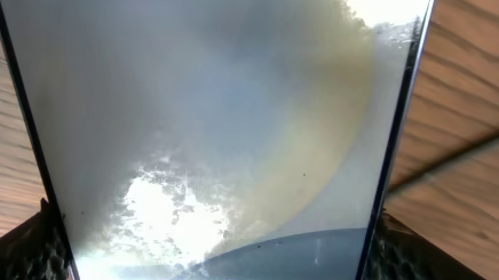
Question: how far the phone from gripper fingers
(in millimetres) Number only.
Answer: 57

